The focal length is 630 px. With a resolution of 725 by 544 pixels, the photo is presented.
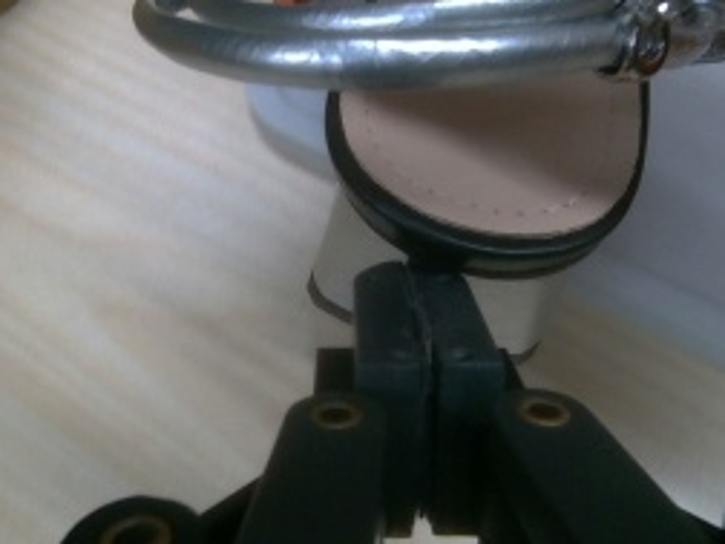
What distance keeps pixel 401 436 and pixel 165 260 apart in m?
0.117

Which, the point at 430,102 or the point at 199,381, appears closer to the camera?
the point at 430,102

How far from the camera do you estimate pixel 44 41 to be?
0.196 meters

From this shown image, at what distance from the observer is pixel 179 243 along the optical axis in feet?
0.578

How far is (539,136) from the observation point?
9.4 centimetres

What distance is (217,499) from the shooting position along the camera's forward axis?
0.156 metres

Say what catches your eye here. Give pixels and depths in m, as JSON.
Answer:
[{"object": "silver strappy sandal", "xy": [484, 153], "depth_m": 0.093}]

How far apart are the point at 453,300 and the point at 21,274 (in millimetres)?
136

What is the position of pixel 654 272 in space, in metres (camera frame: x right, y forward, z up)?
(0.076, 0.165, 0.000)

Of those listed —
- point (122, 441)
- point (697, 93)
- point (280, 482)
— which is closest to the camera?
point (280, 482)

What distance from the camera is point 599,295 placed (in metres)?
0.165

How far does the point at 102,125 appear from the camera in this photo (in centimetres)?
18.7

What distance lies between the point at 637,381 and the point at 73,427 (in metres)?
0.148

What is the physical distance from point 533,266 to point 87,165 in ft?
0.471

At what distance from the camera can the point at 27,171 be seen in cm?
18.2

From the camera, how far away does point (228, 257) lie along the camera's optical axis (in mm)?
175

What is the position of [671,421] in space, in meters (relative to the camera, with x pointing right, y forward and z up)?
(0.080, 0.163, -0.039)

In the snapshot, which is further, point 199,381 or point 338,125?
point 199,381
